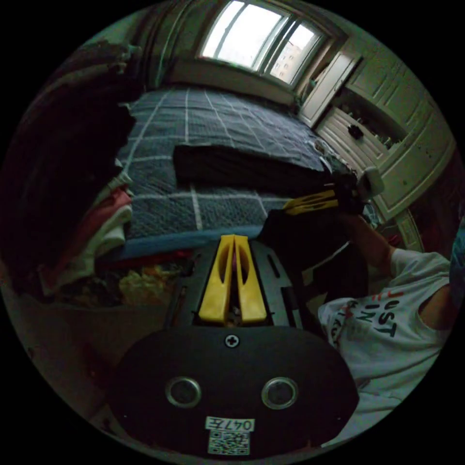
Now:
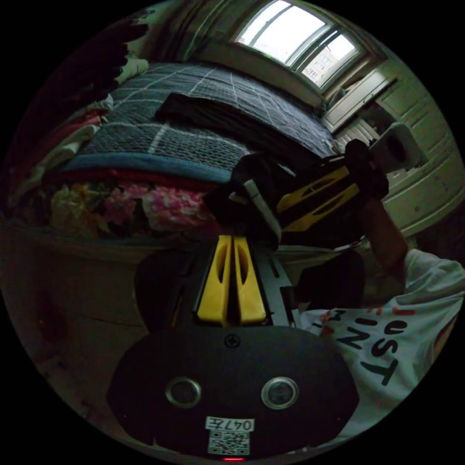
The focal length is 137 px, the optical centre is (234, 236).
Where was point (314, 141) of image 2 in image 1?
[299, 148]
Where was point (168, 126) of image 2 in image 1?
[195, 192]
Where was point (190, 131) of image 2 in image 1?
[213, 192]
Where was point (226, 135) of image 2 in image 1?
[240, 186]
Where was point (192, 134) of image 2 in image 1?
[217, 196]
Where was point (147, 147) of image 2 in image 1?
[195, 224]
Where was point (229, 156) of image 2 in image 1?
[251, 211]
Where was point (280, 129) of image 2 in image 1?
[271, 152]
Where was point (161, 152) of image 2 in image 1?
[207, 226]
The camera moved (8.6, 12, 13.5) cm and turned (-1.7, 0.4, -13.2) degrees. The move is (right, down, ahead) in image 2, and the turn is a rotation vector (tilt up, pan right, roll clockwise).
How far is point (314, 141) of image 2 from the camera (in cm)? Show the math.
Same point in image 1: (299, 148)
Lens distortion: too large to triangulate
Depth ≈ 88.6 cm
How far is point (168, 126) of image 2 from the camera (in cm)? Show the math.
Same point in image 1: (195, 192)
Lens distortion: too large to triangulate
Depth ≈ 27.1 cm
